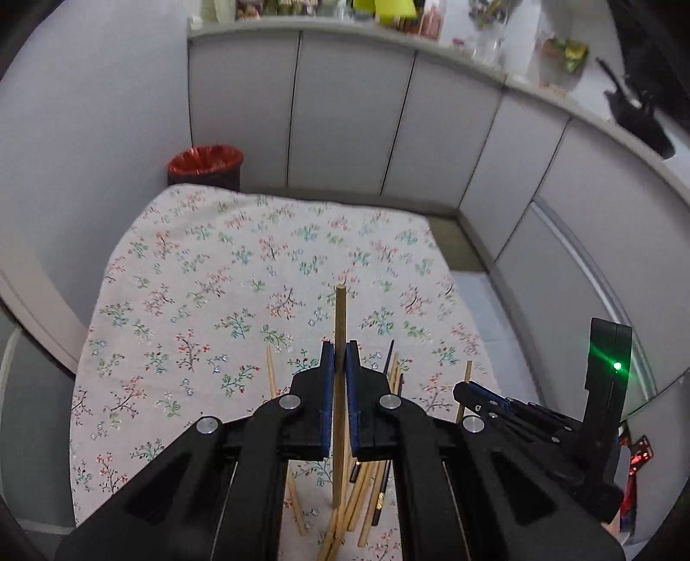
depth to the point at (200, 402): 260 millimetres
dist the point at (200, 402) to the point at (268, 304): 166 millimetres
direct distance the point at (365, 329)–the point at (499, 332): 681 millimetres
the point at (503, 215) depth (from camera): 844 millimetres
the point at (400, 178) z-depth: 1033 millimetres
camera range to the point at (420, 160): 969 millimetres
